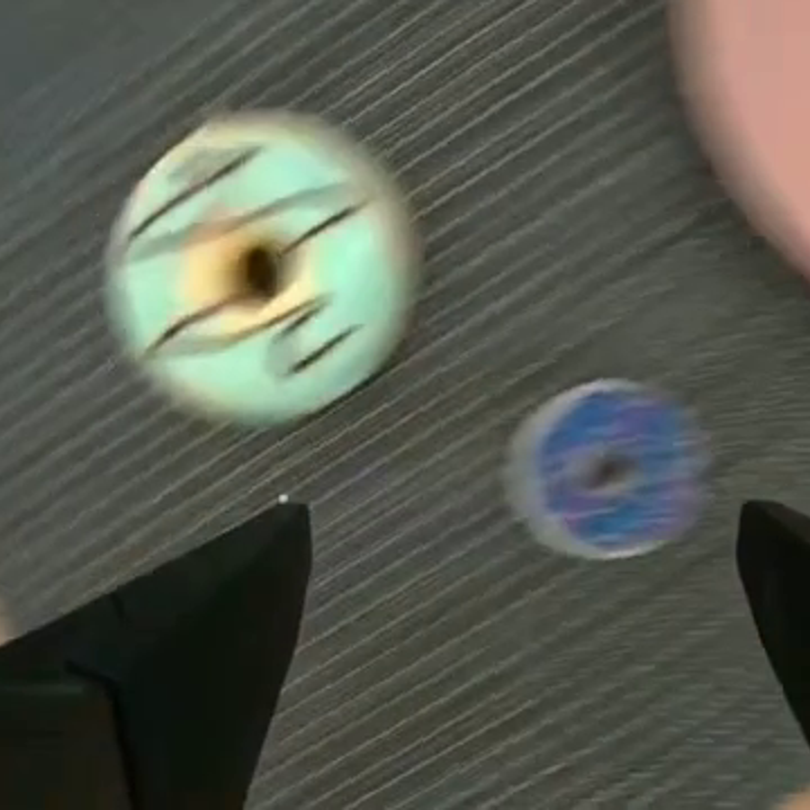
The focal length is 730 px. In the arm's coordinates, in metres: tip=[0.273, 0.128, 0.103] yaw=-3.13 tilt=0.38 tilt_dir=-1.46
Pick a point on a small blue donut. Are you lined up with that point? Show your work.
Small blue donut: at (606, 469)
Where the gripper would land: (514, 485)
Gap right in the picture ≈ 0.025 m
Gap up in the picture ≈ 0.007 m
Picture right, in the arm's axes = (cos(yaw), sin(yaw)) = (cos(-3.13), sin(-3.13)) = (-1.000, -0.012)
Picture up, in the arm's axes = (-sin(yaw), cos(yaw)) = (0.012, -1.000)
Move = gap right × picture right + gap up × picture up = 0.025 × (-1.000, -0.012) + 0.007 × (0.012, -1.000) = (-0.025, -0.007) m
New position = tip + move = (0.273, 0.128) + (-0.025, -0.007) = (0.248, 0.121) m
Length of the move = √((-0.025)² + (-0.007)²) = 0.026 m
Lined up (within 0.02 m)? 0.026 ≥ 0.02, so no
